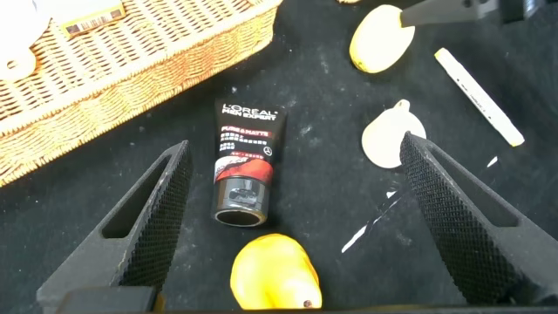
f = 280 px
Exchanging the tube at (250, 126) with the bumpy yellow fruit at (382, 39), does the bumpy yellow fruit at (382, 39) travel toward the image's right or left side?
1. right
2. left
2. left

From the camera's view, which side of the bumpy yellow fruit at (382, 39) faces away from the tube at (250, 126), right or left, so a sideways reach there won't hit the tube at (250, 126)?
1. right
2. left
1. right

